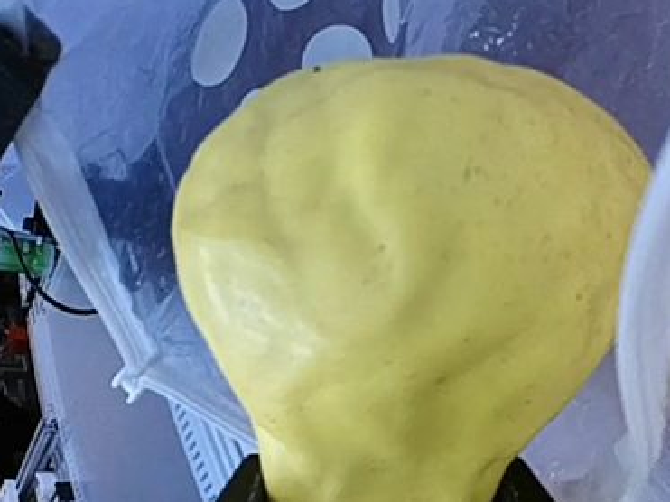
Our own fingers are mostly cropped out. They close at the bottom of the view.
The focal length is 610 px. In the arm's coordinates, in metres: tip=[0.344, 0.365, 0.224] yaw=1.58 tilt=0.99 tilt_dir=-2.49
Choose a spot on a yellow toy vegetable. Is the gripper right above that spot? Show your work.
Yellow toy vegetable: at (403, 230)
Going straight down, the gripper lands at: (392, 490)
Error right in the picture ≈ 0.028 m
Error up in the picture ≈ 0.036 m
Picture right, in the arm's axes = (cos(yaw), sin(yaw)) = (cos(1.58), sin(1.58)) = (-0.009, 1.000)
Picture up, in the arm's axes = (-sin(yaw), cos(yaw)) = (-1.000, -0.009)
Move = error right · picture right + error up · picture up = 0.028 · (-0.009, 1.000) + 0.036 · (-1.000, -0.009) = (-0.036, 0.028) m
Target = tip + move = (0.344, 0.365) + (-0.036, 0.028) = (0.308, 0.393) m
Length of the move = √((-0.036)² + 0.028²) = 0.046 m
Lined up (within 0.02 m)? 0.046 ≥ 0.02, so no
